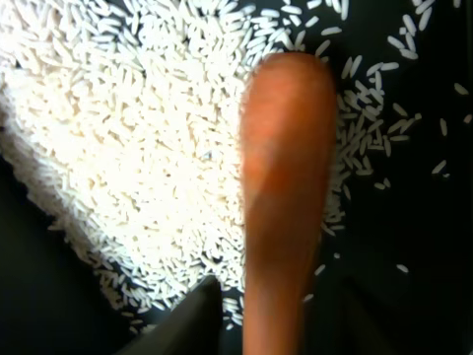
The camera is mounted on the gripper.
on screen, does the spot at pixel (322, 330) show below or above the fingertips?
below

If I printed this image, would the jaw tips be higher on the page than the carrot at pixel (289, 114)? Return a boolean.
false

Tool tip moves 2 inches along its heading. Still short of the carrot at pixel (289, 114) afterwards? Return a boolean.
false

